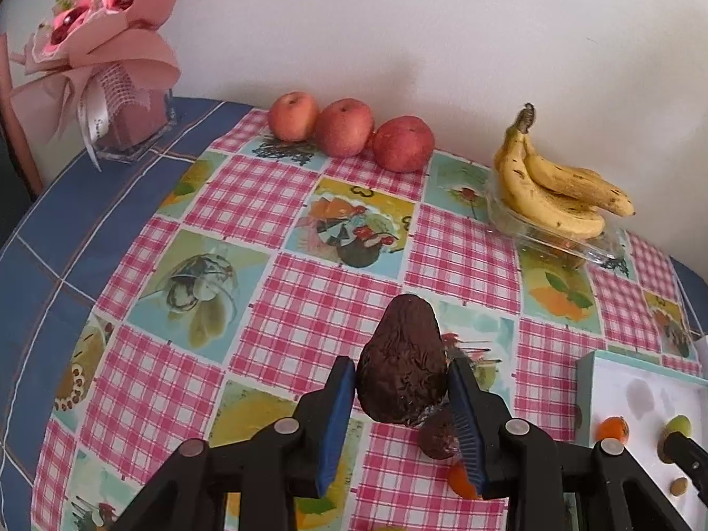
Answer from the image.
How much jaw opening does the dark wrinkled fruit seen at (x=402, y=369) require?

33 mm

